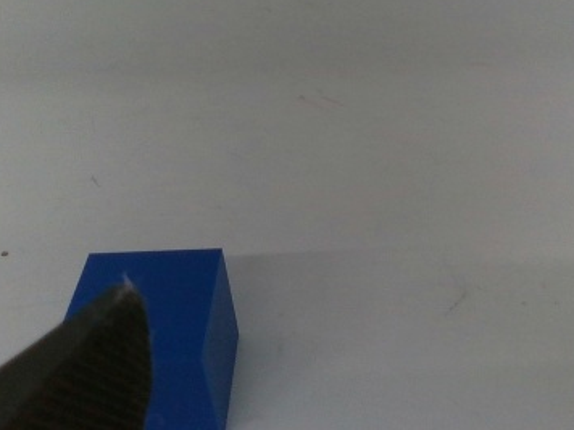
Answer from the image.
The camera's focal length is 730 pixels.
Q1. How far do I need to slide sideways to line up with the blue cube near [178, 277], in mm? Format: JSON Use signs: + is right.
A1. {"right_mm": -64}

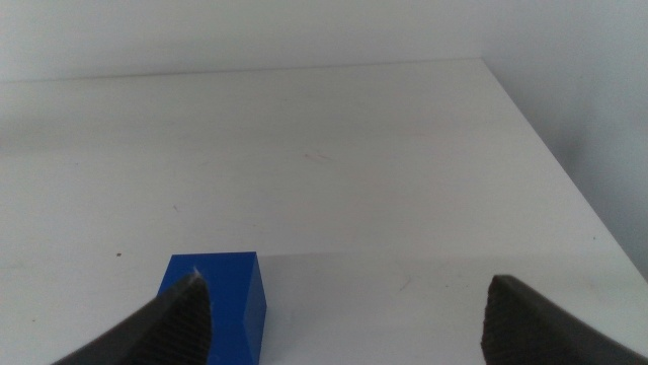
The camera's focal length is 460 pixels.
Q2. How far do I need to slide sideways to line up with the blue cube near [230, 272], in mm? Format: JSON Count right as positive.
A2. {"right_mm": -62}

